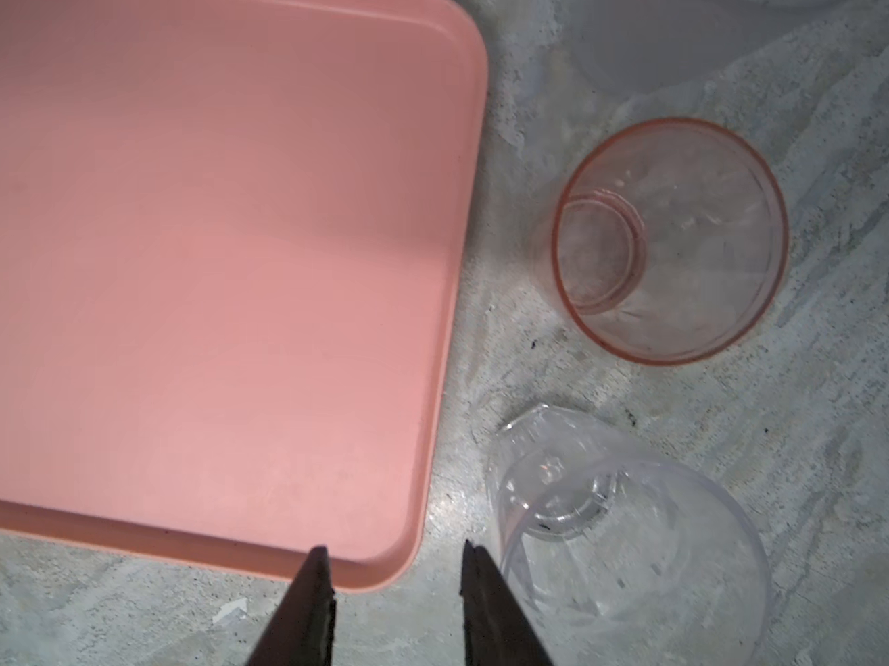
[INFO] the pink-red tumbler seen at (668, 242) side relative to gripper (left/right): right
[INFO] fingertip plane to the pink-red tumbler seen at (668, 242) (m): 0.154
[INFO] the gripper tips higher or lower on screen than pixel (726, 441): lower
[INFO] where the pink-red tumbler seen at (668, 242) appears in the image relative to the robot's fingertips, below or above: above
